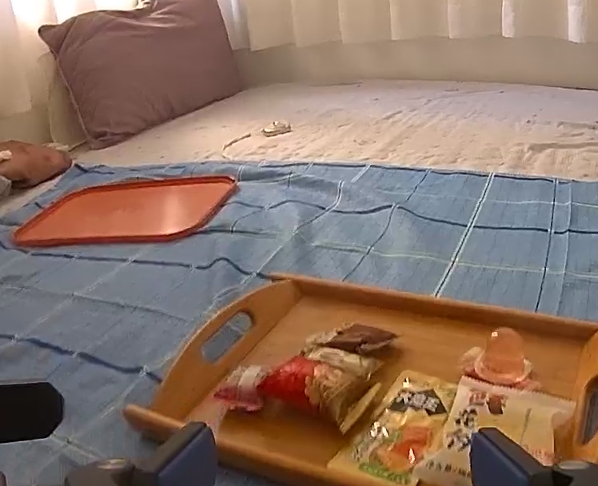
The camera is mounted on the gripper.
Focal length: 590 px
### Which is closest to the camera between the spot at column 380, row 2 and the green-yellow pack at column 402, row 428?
The green-yellow pack at column 402, row 428.

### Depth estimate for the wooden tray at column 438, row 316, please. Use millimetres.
~554mm.

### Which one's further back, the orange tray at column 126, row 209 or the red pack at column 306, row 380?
The orange tray.

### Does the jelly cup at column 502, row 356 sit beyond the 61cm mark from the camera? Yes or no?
No.

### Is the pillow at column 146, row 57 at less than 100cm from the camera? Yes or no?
No.

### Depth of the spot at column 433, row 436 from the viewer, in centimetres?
~40.6cm.

